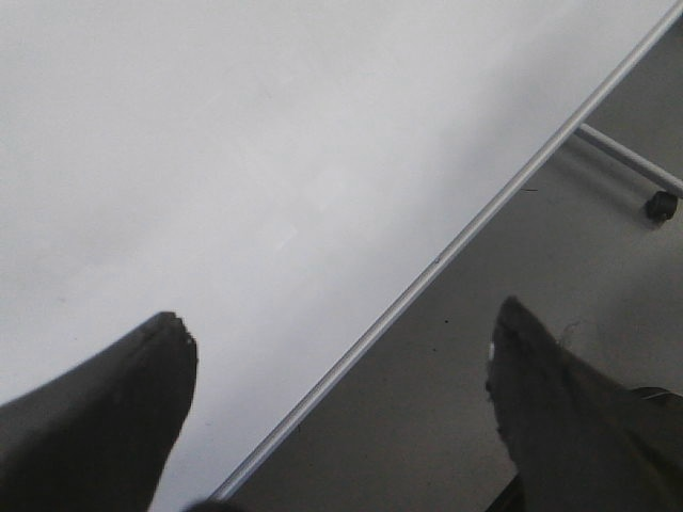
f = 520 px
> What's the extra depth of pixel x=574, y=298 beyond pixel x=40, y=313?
84.1 centimeters
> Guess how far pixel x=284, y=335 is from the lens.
43.9 centimeters
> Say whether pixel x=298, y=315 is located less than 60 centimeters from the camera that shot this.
yes
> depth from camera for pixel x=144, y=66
31.4 centimeters
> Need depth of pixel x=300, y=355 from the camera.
45.6 centimeters
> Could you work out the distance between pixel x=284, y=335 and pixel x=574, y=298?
92.1 centimeters
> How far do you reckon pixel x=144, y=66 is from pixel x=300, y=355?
26.3 centimeters
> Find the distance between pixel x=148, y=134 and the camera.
32.7 centimeters
